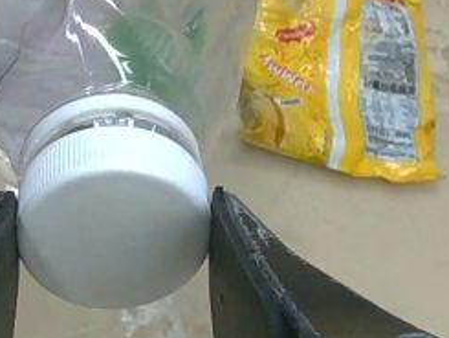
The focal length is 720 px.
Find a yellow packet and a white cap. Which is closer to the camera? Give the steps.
Yellow packet: pixel (336, 92), depth: about 58.7 cm
White cap: pixel (112, 215), depth: about 13.6 cm
Comparison: 13.6 < 58.7
Closer: white cap
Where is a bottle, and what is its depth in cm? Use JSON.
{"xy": [109, 8], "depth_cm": 17.2}
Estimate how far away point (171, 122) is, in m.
0.151
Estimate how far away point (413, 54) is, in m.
0.604
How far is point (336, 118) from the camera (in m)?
0.571
